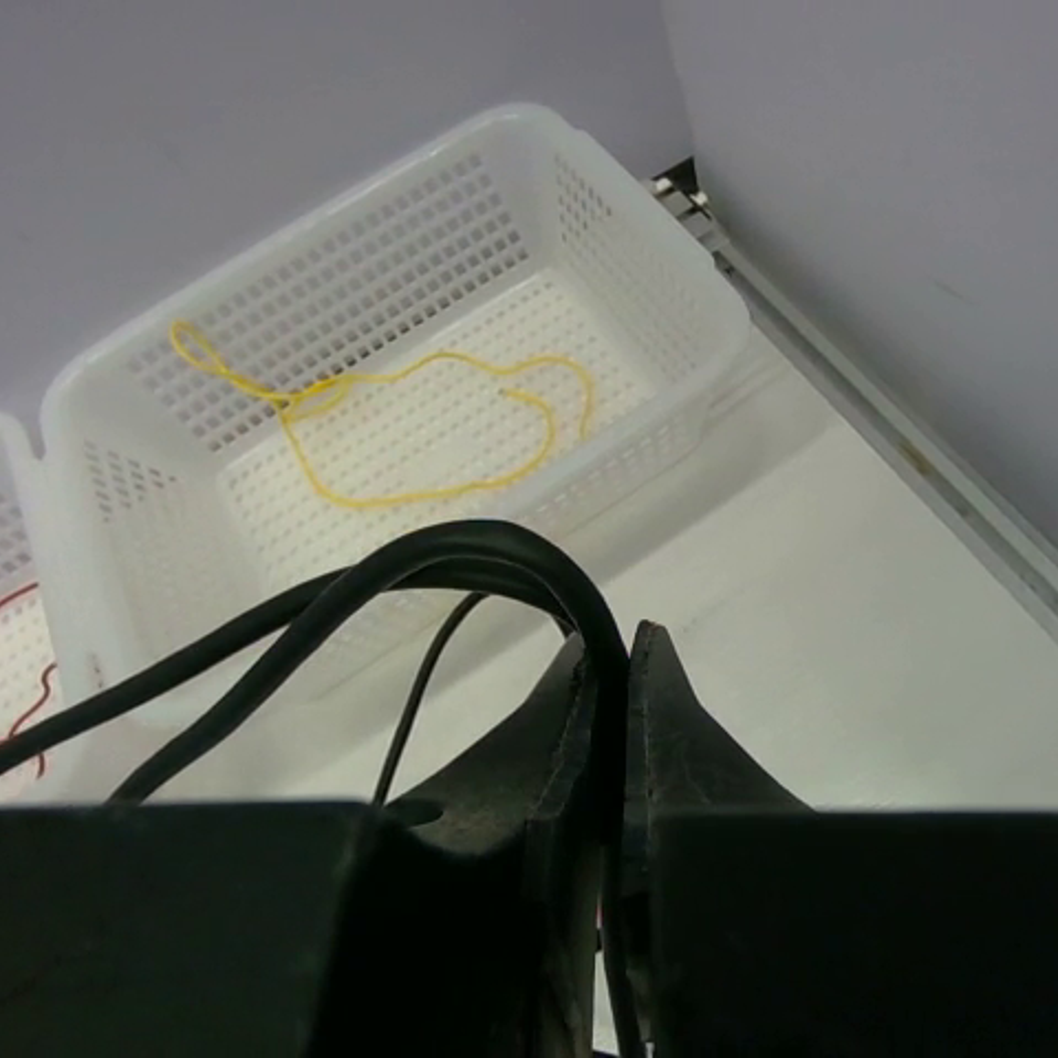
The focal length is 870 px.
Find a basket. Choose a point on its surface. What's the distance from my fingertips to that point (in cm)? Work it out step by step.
Where the fingertips would meet: at (621, 648), depth ≈ 14.9 cm
Basket: at (508, 243), depth ≈ 57.7 cm
Ahead = object depth - fingertip depth = 57.7 - 14.9 = 42.8 cm
Right of the fingertips ≈ -9.1 cm
Down from the fingertips ≈ -21.3 cm
Distance = sqrt(ahead^2 + right^2 + down^2) = sqrt(42.8^2 + (-9.1)^2 + (-21.3)^2) = 48.7 cm
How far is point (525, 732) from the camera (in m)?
0.096
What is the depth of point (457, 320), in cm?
58.8
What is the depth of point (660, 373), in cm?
52.3
